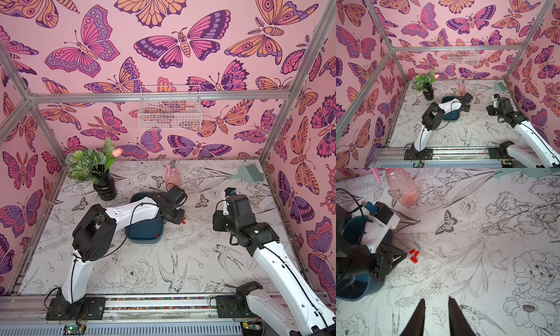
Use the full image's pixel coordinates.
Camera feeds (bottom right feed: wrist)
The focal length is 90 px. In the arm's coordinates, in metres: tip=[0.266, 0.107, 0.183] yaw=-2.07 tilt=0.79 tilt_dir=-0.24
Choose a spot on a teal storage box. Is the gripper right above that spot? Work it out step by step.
Teal storage box: at (353, 293)
Going straight down, the gripper lands at: (453, 289)
Error right in the picture: about -0.311 m
Error up in the picture: about -0.016 m
Picture right, in the arm's axes = (cos(yaw), sin(yaw)) = (cos(-2.07), sin(-2.07)) = (-0.479, -0.878)
Picture up, in the arm's axes = (-sin(yaw), cos(yaw)) = (0.878, -0.479)
Move = error right * picture right + error up * picture up = -0.311 * (-0.479, -0.878) + (-0.016) * (0.878, -0.479) = (0.135, 0.281) m
Goal = tip + move = (0.266, 0.107) + (0.135, 0.281) = (0.401, 0.388) m
Distance to move = sqrt(0.135^2 + 0.281^2) = 0.312 m
Lined up (within 0.02 m)? 0.312 >= 0.02, so no
